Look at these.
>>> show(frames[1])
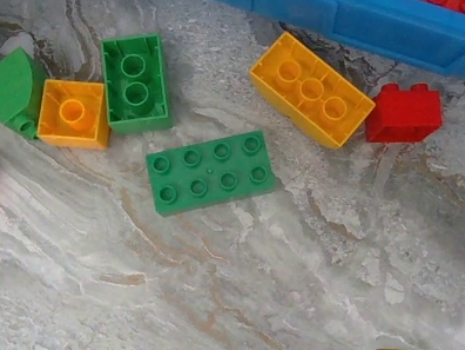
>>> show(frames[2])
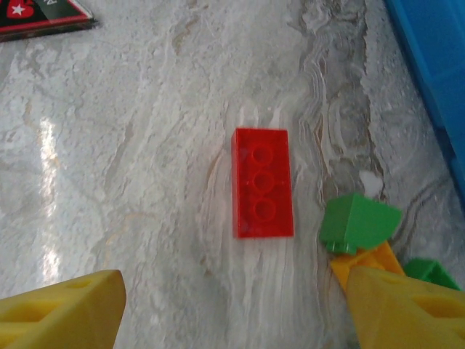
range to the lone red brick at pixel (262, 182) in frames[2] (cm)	16
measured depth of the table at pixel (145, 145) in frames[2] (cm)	18
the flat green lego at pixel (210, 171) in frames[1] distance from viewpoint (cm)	24
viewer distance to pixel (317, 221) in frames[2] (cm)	19
